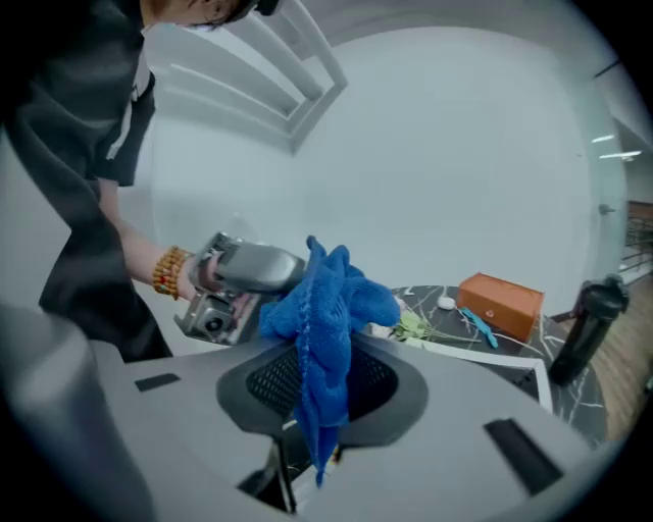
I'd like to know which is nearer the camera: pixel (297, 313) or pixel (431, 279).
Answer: pixel (297, 313)
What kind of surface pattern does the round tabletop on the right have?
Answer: Dark with white, marble-like veins.
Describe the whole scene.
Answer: A gripper holds a bunched-up piece of fabric in the foreground, while a person in dark clothing with a beaded bracelet stands at the left, a hand on a grey device. To the right is a dark, marble-patterned table with a brown box, a blue item and a white cable, and a black bottle is nearby. The walls behind are plain and pale, with a glass door at the far right.
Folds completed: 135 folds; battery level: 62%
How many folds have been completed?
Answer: 135 folds have been completed.
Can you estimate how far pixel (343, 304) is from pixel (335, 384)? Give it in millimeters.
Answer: roughly 52 millimeters
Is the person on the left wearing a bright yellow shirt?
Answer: No, the person's shirt is dark.
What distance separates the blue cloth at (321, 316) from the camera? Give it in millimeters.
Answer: roughly 80 millimeters
